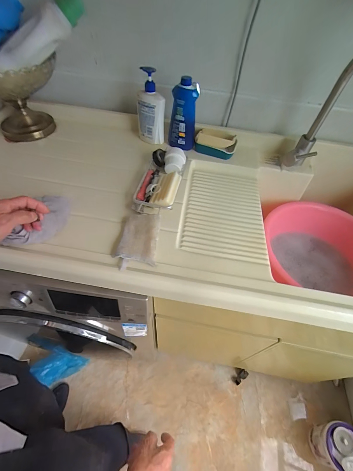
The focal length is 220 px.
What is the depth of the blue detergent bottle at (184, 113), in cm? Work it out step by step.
Edges: (188, 76), (181, 149)
Physical size: about 22.0 cm
Size in the image = sqrt((188 - 181)^2 + (149 - 76)^2) = 73 px
Depth = focal length * physical size / size in the image = 220 * 22.0 / 73 = 66.3 cm
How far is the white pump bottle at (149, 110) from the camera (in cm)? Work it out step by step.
Edges: (151, 66), (151, 143)
Physical size: about 23.4 cm
Size in the image = 143 - 66 = 77 px
Depth = focal length * physical size / size in the image = 220 * 23.4 / 77 = 66.9 cm
